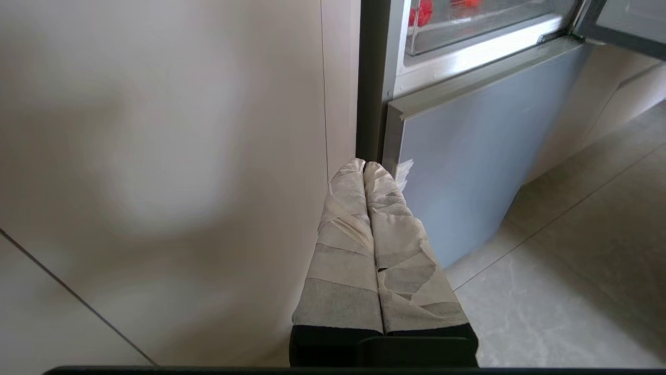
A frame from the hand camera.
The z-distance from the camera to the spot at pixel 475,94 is 0.61 m.
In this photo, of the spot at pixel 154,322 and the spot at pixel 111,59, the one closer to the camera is the spot at pixel 111,59.
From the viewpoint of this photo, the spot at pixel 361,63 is 0.56 m away.
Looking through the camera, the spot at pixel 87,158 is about 0.38 m away.
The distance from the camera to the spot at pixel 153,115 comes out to 0.40 m.
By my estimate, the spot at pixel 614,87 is 1.27 m from the camera.
